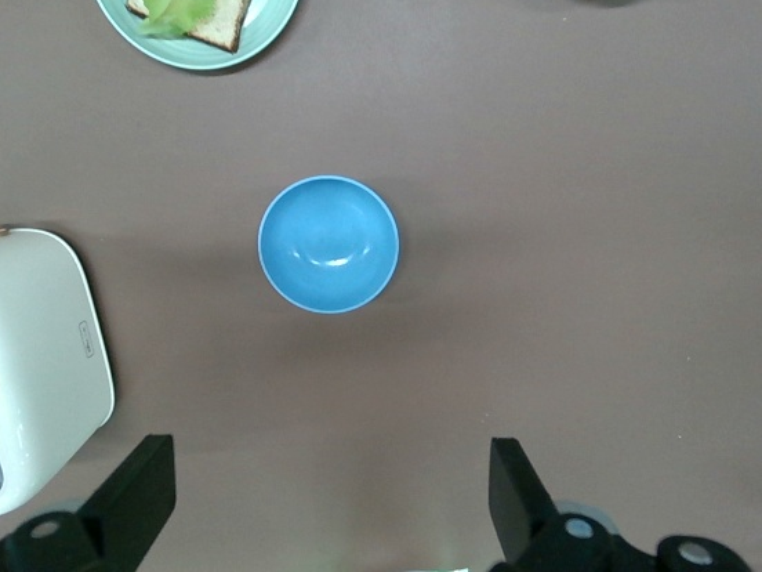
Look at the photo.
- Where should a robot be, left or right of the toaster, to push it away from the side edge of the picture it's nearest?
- Left
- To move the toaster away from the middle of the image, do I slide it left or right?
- Left
